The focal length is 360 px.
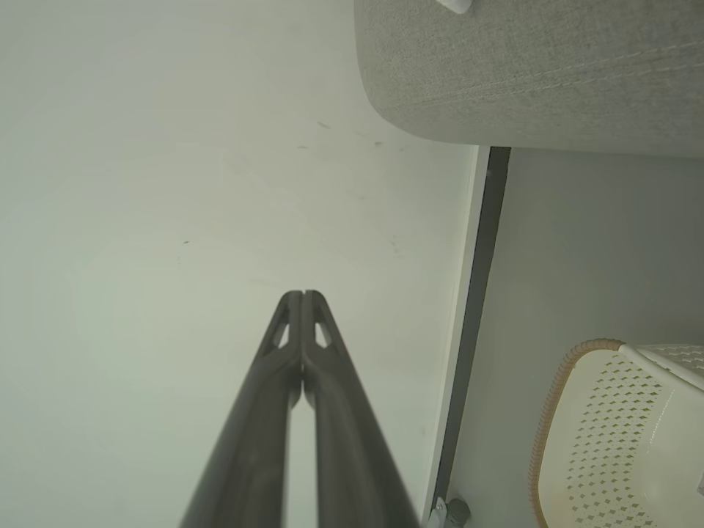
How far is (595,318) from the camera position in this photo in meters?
0.55

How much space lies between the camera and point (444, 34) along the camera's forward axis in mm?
240

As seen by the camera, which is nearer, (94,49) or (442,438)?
(94,49)

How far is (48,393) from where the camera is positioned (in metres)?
0.63

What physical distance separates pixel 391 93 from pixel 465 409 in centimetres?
79.9

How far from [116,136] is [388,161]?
0.43 metres

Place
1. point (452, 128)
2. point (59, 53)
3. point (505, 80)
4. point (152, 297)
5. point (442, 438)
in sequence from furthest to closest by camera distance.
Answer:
point (442, 438)
point (152, 297)
point (59, 53)
point (452, 128)
point (505, 80)

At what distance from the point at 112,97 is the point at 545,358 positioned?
0.81 metres

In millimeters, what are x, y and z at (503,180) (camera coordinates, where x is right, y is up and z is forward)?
(275, 153, 703)

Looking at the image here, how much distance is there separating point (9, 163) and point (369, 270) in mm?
614

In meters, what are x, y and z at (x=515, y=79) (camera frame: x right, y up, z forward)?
(0.087, 0.099, 0.210)

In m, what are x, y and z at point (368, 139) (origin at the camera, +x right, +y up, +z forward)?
(0.025, 0.206, 0.622)

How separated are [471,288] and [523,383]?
20.9 centimetres

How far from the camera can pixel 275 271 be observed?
2.185ft

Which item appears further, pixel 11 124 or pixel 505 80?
pixel 11 124

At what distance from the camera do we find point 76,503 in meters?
0.75

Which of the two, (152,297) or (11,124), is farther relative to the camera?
(152,297)

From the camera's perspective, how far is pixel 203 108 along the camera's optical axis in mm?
542

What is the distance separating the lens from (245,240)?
0.63 metres

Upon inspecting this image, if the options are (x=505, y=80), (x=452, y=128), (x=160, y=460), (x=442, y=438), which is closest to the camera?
(x=505, y=80)

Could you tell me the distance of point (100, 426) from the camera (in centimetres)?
68.8

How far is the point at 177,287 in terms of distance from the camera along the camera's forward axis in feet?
2.07

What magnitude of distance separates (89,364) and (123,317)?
13.2 centimetres
